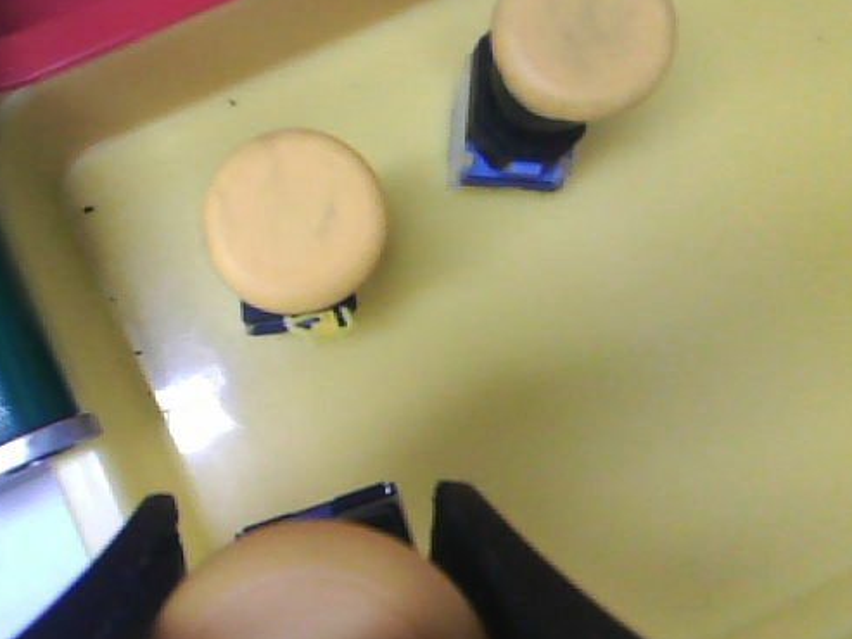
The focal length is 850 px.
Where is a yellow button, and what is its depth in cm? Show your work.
Position in the image: (292, 209)
Edge pixels: (294, 128), (294, 313)
Apparent size = 313 - 128 = 185 px
True size ≈ 3.8 cm
Depth = focal length * true size / apparent size = 850 * 3.8 / 185 = 17.5 cm
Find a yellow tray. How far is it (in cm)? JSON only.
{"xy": [623, 351], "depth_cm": 24.6}
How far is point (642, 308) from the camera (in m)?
0.247
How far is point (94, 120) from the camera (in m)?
0.242
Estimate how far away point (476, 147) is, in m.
0.231
